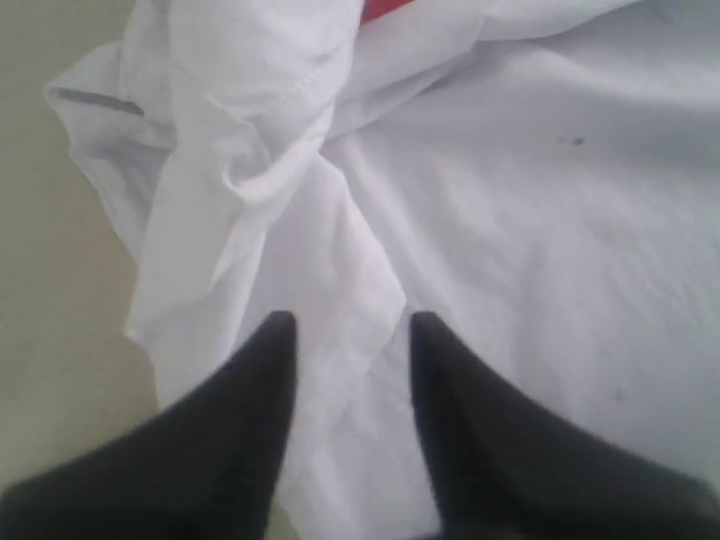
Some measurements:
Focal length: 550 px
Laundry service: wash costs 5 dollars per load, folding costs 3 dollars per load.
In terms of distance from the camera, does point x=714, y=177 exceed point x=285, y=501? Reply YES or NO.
YES
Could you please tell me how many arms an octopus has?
Eight arms
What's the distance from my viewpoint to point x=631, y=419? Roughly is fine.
~25 cm
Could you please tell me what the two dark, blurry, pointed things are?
Gripper fingers
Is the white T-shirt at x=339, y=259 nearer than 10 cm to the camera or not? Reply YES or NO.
NO
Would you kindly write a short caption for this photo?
A gripper reaches towards rumpled white fabric.
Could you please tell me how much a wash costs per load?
5 dollars
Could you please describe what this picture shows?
Two dark gripper fingers are held over a crumpled white cloth with a bit of red at the top, lying on a tan surface.
